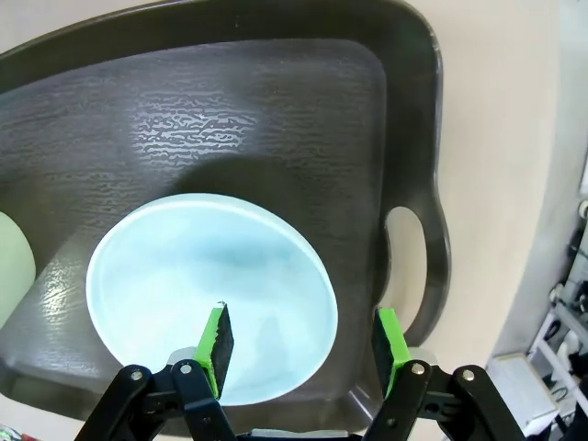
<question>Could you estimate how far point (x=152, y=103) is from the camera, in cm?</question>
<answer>14.7 cm</answer>
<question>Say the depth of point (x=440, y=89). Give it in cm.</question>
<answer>13.1 cm</answer>
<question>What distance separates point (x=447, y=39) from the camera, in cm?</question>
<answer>14.4 cm</answer>
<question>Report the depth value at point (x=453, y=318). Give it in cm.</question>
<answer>22.3 cm</answer>
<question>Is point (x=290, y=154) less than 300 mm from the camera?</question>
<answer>yes</answer>
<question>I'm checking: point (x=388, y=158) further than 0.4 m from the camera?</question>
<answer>no</answer>
